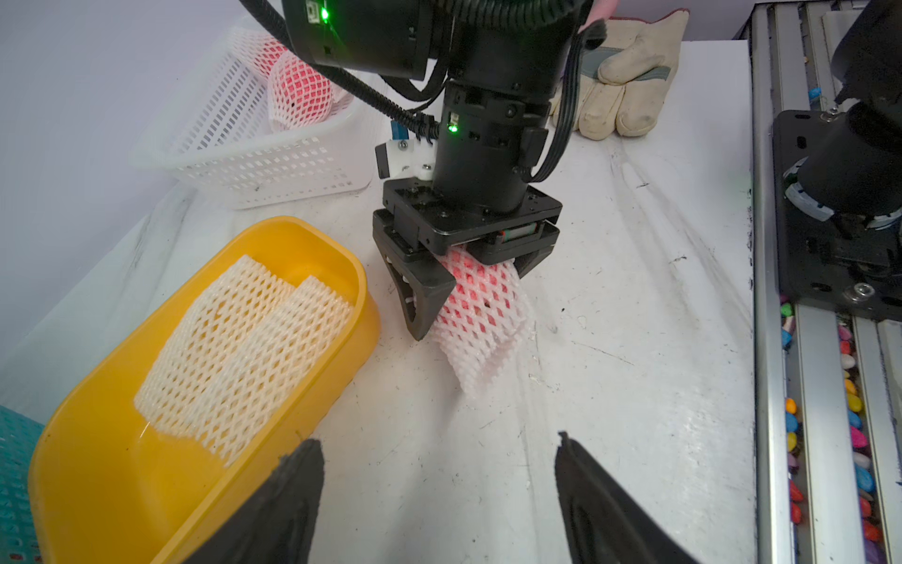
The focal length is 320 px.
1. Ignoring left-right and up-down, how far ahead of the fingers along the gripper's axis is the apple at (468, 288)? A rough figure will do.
~10 cm
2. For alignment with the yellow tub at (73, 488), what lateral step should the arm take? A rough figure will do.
left: 26 cm
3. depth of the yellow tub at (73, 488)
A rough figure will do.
~22 cm
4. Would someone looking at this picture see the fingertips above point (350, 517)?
yes
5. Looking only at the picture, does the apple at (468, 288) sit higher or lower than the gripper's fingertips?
higher
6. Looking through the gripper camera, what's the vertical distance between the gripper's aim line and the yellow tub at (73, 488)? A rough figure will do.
down: 13 cm
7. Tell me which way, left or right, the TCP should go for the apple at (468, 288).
right
